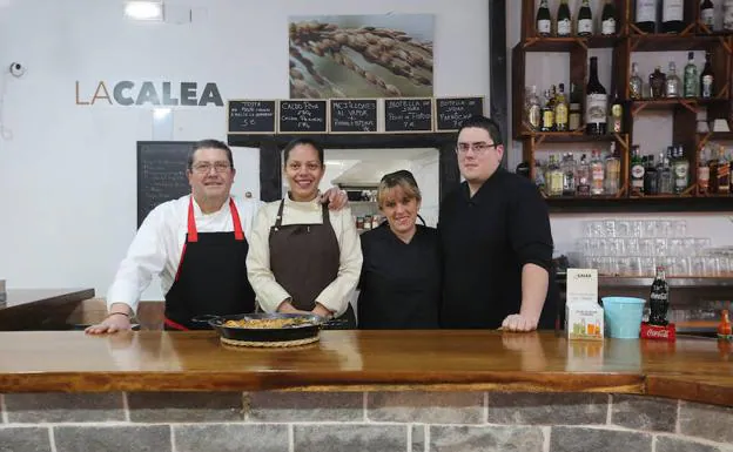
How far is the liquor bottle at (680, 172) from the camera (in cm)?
390.0
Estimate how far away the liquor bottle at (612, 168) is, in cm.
390.4
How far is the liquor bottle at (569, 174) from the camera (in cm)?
397.1
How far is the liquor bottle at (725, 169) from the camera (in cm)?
388.1
